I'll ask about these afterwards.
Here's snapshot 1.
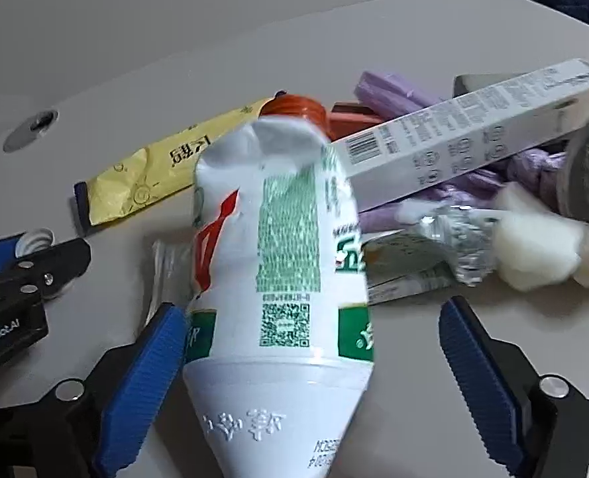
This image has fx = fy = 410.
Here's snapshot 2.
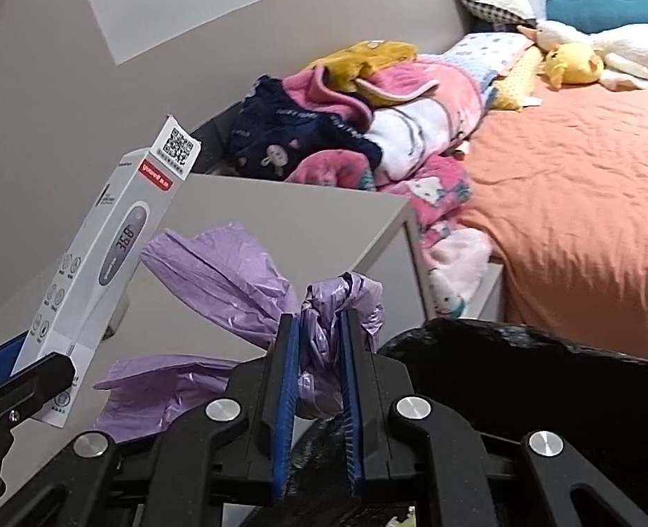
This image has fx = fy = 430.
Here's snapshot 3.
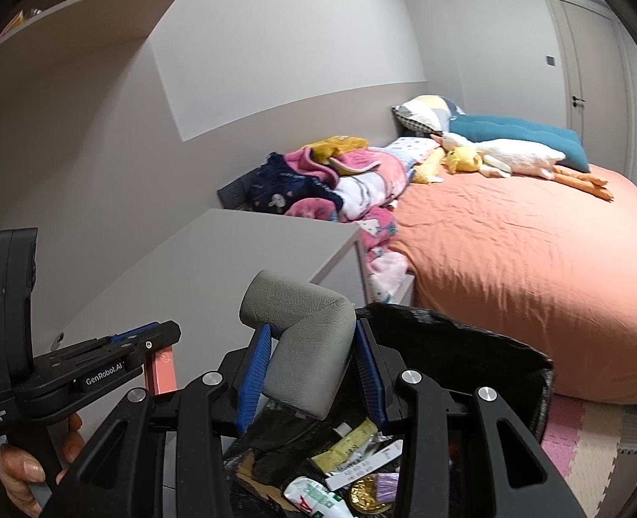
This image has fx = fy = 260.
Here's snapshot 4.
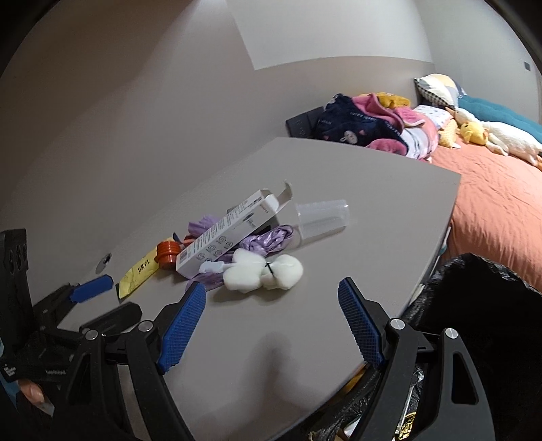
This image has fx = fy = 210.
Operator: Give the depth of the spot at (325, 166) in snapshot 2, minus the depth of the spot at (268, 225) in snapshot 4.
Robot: 0.365 metres.
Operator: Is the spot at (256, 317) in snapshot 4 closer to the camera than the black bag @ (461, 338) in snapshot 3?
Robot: Yes.
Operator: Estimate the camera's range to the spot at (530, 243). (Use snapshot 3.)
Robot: 0.663 metres.
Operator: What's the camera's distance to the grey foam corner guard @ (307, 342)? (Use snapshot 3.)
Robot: 0.108 metres.
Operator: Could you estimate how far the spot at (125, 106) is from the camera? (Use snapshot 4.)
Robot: 0.308 metres.
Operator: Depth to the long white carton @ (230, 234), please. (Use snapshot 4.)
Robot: 0.229 metres.
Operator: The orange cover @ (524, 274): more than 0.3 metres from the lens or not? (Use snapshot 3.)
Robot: Yes.
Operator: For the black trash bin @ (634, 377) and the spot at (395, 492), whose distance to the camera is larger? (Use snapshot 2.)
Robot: The black trash bin @ (634, 377).
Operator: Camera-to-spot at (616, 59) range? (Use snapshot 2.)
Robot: 1.043 metres.
